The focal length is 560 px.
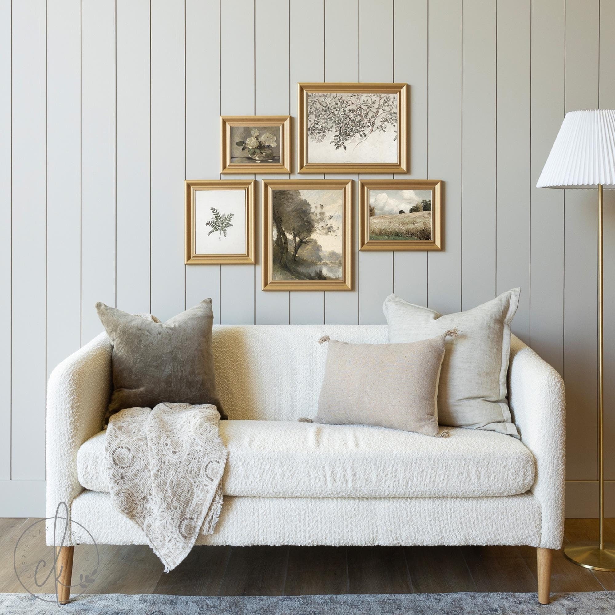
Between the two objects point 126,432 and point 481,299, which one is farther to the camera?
point 481,299

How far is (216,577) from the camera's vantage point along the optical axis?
195 cm

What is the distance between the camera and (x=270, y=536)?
177 cm

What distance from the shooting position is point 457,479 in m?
1.76

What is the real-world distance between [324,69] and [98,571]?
86.7 inches

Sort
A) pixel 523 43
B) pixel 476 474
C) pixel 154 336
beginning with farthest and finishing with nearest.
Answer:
pixel 523 43
pixel 154 336
pixel 476 474

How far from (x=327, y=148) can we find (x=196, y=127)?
59 cm

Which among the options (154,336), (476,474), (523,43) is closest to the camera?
(476,474)

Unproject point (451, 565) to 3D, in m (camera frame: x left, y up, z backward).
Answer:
(-0.52, -0.93, -2.03)

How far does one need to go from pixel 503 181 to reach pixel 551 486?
136 cm

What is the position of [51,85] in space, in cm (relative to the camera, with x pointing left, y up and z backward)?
(114, 99, -251)

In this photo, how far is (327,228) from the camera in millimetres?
2543

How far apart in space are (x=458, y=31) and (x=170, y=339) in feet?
5.98

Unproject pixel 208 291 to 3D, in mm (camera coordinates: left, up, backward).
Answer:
(450, 75, -2557)

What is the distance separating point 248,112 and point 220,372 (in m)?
1.15

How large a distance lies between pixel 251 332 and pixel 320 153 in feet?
2.82

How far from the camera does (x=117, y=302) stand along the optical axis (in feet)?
8.38

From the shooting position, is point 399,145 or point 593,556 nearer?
point 593,556

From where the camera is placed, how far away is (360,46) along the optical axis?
248cm

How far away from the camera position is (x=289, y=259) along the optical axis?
2551 mm

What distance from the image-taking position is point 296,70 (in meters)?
2.49

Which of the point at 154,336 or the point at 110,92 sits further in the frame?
the point at 110,92

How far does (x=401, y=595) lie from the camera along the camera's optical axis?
1.83 meters
